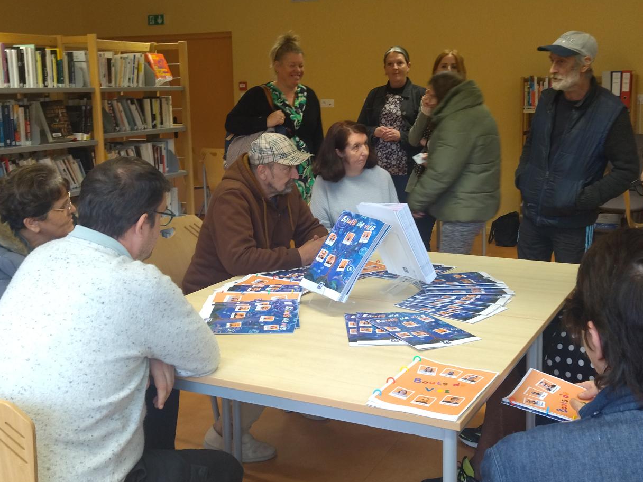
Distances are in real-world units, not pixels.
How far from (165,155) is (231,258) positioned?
3.31m

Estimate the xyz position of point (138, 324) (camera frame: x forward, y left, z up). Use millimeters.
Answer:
(1602, 392, -177)

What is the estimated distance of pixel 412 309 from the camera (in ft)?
7.56

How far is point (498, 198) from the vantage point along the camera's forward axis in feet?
12.2

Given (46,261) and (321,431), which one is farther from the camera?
(321,431)

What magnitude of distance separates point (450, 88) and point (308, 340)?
2.05 m

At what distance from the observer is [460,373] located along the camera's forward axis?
5.81ft

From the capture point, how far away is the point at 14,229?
2.39m

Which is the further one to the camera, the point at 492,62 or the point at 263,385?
the point at 492,62

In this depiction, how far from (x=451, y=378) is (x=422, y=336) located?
30 cm

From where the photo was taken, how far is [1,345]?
160 centimetres

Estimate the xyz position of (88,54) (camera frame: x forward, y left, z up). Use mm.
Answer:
(4959, 1575, 1268)

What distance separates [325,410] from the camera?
5.57 ft

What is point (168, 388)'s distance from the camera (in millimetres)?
1780

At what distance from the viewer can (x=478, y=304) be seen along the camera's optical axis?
2.34m

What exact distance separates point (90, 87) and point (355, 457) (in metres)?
3.19

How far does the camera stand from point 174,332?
167cm

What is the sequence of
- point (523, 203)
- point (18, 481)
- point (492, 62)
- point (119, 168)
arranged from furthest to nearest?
1. point (492, 62)
2. point (523, 203)
3. point (119, 168)
4. point (18, 481)

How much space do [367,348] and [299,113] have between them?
107 inches

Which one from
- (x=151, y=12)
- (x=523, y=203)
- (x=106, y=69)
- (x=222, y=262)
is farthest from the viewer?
(x=151, y=12)

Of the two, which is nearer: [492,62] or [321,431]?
[321,431]

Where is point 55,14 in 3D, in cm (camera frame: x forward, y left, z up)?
(883, 321, 275)

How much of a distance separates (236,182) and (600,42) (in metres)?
5.00
